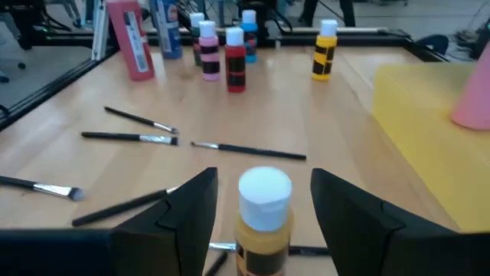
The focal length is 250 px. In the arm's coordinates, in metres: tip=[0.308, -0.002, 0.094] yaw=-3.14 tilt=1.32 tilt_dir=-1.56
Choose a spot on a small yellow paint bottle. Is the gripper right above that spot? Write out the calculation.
Small yellow paint bottle: at (263, 218)
Spot straight below the gripper: (267, 203)
Offset right in the image ≈ -0.002 m
Offset up in the image ≈ -0.003 m
Image right, in the arm's axes = (cos(yaw), sin(yaw)) = (cos(-3.14), sin(-3.14)) = (-1.000, -0.002)
Image up, in the arm's axes = (-sin(yaw), cos(yaw)) = (0.002, -1.000)
Move = offset right · image right + offset up · image up = -0.002 · (-1.000, -0.002) + (-0.003) · (0.002, -1.000) = (0.002, 0.003) m
Goal = tip + move = (0.308, -0.002) + (0.002, 0.003) = (0.310, 0.001) m
Length of the move = √(0.002² + 0.003²) = 0.004 m
Lined up (within 0.02 m)? 0.004 < 0.02, so yes
